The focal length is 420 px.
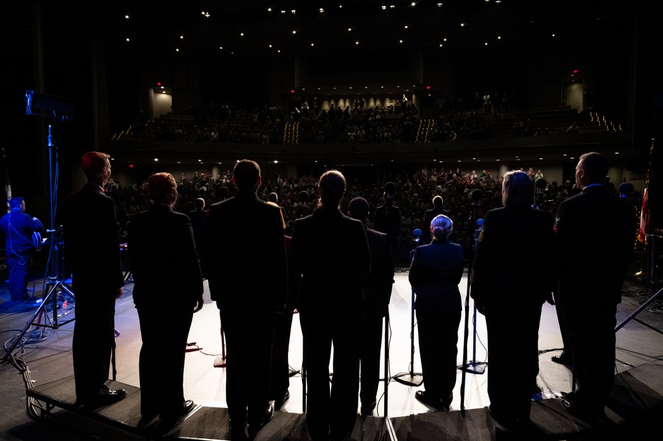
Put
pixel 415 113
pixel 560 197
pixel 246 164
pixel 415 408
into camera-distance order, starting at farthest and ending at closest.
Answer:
pixel 415 113 → pixel 560 197 → pixel 415 408 → pixel 246 164

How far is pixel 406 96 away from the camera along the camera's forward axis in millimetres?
24984

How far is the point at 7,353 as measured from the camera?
421 cm

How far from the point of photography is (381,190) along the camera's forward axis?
15.3m

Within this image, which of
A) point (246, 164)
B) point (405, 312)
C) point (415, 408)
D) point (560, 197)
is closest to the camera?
point (246, 164)

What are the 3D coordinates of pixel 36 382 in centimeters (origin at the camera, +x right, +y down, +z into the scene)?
(-255, 140, 359)

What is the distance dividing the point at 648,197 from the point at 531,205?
16.0 ft

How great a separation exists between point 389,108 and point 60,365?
2022 cm

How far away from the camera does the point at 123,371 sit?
3883mm

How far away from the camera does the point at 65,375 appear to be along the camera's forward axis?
3.78 meters

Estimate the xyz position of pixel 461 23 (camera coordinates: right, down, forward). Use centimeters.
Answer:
(553, -838, 1770)

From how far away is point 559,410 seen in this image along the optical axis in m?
2.79

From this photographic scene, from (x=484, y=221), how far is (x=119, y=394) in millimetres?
2785

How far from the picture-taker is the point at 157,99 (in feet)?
77.8

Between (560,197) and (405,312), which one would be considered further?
(560,197)

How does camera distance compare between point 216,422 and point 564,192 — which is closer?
point 216,422

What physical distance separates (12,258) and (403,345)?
5.90 meters

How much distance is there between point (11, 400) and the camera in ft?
10.8

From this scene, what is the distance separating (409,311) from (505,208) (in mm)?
3610

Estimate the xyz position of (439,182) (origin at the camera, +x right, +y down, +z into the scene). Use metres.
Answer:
(4.41, -1.55, 17.08)

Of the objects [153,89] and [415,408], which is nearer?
[415,408]

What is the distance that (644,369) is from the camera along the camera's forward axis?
343cm

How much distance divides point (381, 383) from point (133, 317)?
378cm
